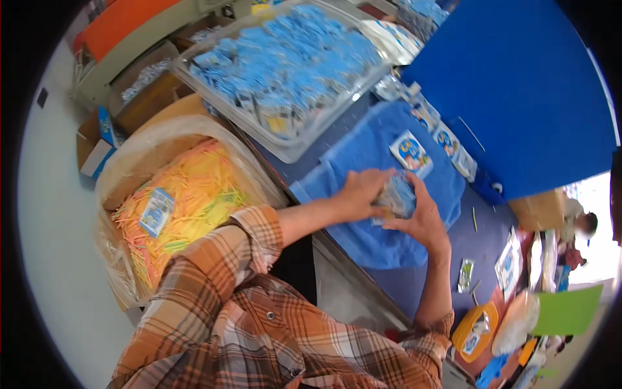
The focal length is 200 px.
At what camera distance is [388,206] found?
0.366 m

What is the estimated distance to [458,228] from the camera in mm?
486

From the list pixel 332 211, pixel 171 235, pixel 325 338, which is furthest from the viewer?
pixel 171 235

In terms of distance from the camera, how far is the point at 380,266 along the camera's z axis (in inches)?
15.09

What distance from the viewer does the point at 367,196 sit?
1.148 ft

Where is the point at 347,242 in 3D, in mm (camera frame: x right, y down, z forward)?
(47, 91, 392)

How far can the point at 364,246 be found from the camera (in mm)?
388

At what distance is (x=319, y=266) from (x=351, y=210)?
0.699 metres

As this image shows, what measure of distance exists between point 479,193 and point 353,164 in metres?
0.456

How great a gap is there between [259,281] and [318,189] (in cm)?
21.6

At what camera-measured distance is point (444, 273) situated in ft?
0.959

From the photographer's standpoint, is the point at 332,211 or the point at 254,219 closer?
the point at 254,219

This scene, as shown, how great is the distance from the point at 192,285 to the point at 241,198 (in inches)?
10.66

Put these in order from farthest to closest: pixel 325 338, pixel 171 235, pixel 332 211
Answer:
pixel 171 235, pixel 332 211, pixel 325 338

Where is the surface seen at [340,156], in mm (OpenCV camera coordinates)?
(36, -86, 423)

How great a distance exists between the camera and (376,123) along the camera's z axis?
443 mm

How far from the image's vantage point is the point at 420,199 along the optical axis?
32.2 centimetres

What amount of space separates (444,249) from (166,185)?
23.69 inches

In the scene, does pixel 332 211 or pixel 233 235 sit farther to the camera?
pixel 332 211

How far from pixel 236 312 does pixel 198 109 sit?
37.7cm

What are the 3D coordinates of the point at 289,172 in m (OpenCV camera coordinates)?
(-0.067, -0.048, 0.390)

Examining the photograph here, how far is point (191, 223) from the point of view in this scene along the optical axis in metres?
0.373

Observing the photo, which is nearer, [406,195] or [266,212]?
[266,212]
